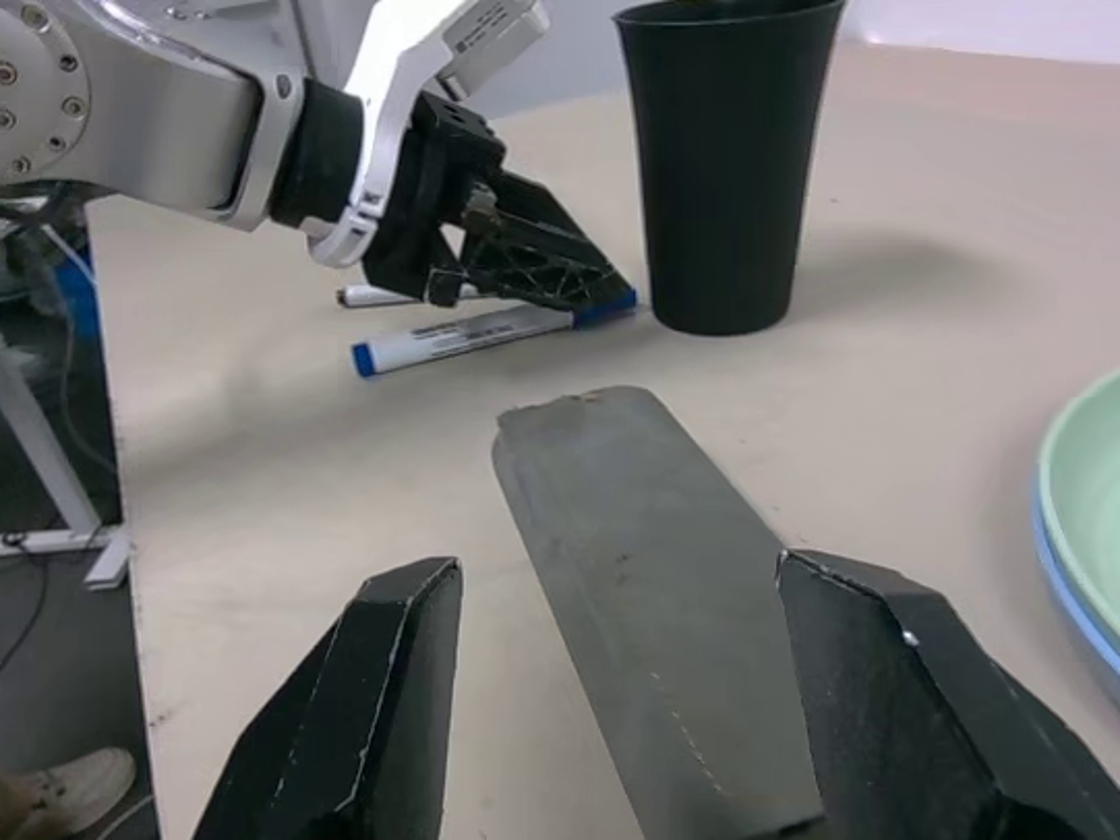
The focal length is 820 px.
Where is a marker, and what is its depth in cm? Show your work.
Location: (464, 336)
Edge pixels: (355, 362), (635, 296)
Apparent span = sqrt((635 - 355)^2 + (362 - 296)^2) = 288 px
True span ≈ 12.3 cm
Depth = focal length * true span / apparent span = 820 * 12.3 / 288 = 35.0 cm
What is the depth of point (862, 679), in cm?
7.9
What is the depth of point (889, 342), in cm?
31.3
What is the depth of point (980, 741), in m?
0.063
